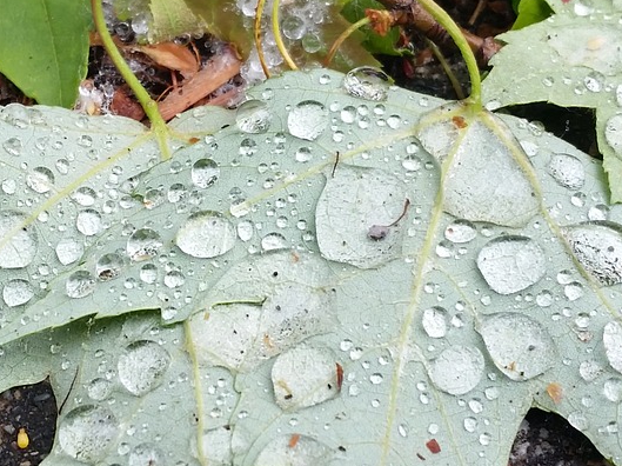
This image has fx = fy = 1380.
### how long the large water droplet at x=479, y=174 is (millimeters)?
17

### I'm curious how wide the large water droplet at x=479, y=174 is. [millimeters]
11

### Say the depth of the large water droplet at x=479, y=174. [millimeters]
169

